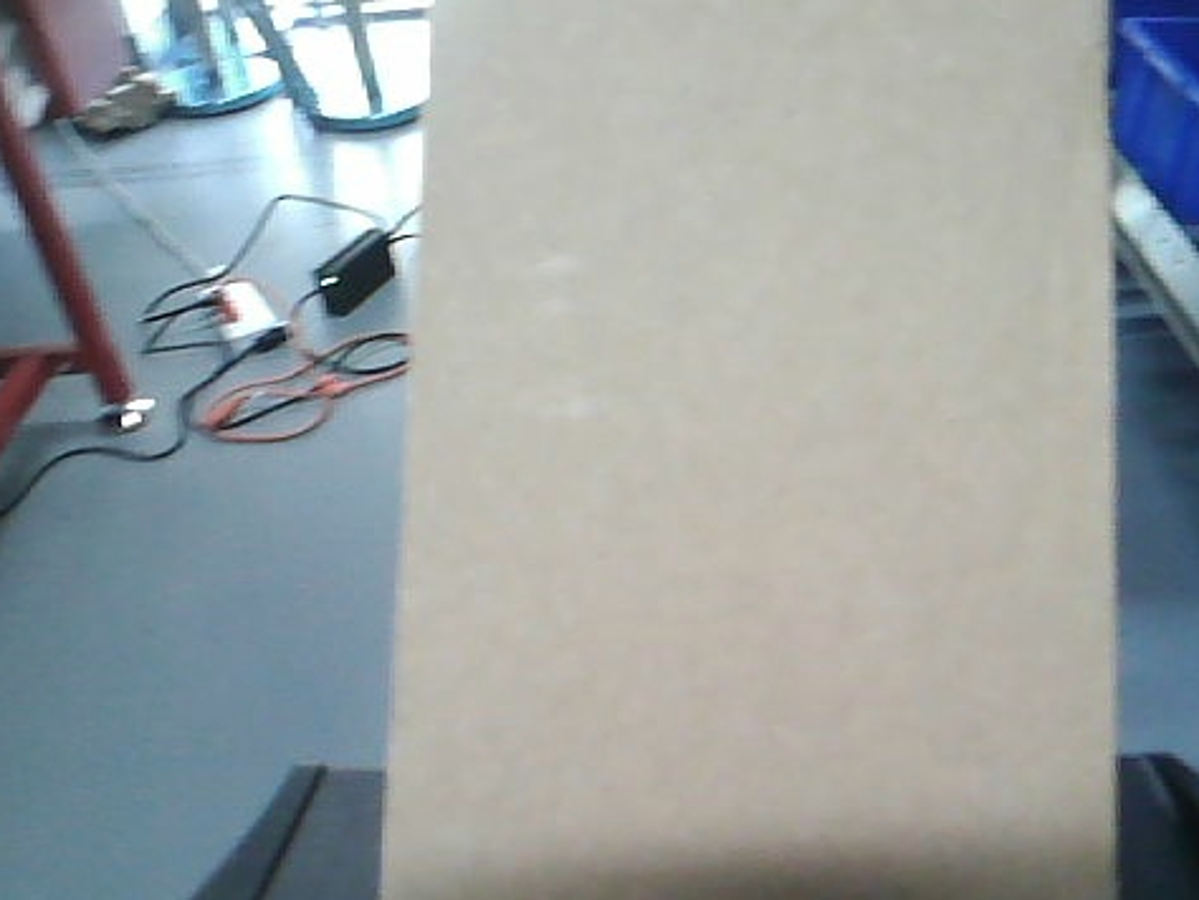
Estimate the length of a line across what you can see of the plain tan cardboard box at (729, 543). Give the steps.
Physical span ≈ 4.6 cm
Endpoints: (403, 543), (1114, 543)
Apparent span = 1114 - 403 = 711 px
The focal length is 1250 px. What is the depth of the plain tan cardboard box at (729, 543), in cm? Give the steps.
Depth = focal length * physical span / apparent span = 1250 * 4.6 / 711 = 8.1 cm
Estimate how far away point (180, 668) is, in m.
1.099
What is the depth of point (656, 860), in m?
0.077
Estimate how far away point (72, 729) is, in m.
1.078
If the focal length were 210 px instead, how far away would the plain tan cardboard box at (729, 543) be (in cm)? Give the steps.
Depth = focal length * physical span / apparent span = 210 * 4.6 / 711 = 1.4 cm
